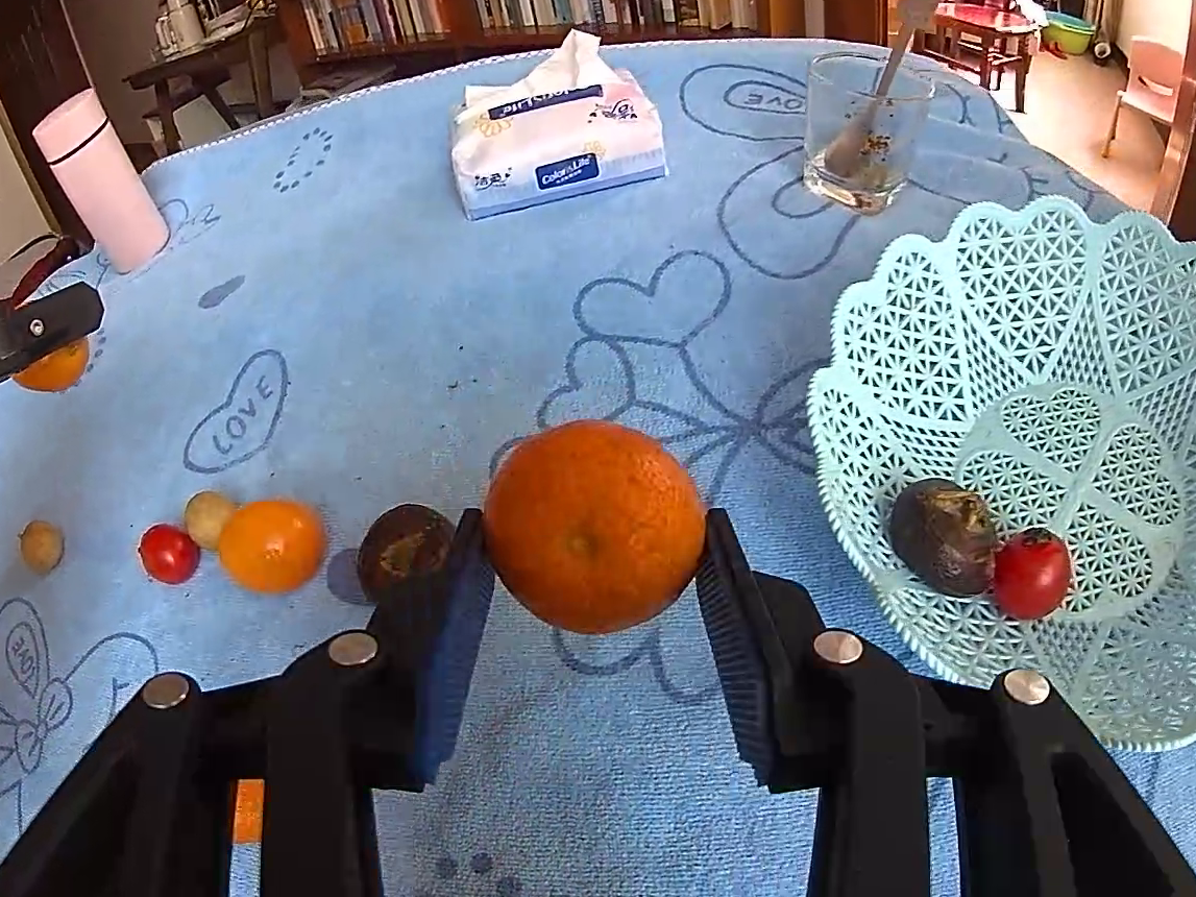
### If the orange at 593,519 were picked up and set down right beside the dark wrinkled fruit at 941,529, would it have moved mostly toward the camera or away from the camera?
away from the camera

### If the robot visits the tomato at 1033,561 first and then the orange at 593,519, which way does it travel between them, right or left?
left

### Seen through the front of a slide of this image, which side holds the tomato at 1033,561, right or left?
right

### If you ran a tape measure from the lens to each object, which of the orange at 593,519 or the dark wrinkled fruit at 941,529 would give the larger reading?
the dark wrinkled fruit

### If I flick the light blue lattice basket at 1085,373 sideways toward whichever left-or-right border of the image is farthest, does it go left or right?
left

### Moving sideways, through which edge could the dark wrinkled fruit at 941,529 leave the frame after the shorter trip: right or left?
right

